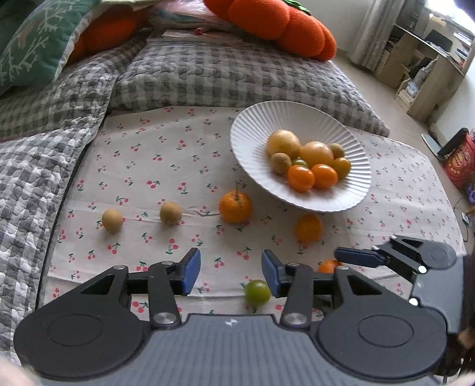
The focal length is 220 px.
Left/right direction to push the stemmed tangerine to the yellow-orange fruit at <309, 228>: right.
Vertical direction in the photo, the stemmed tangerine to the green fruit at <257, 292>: down.
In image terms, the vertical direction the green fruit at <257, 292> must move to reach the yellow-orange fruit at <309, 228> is up.
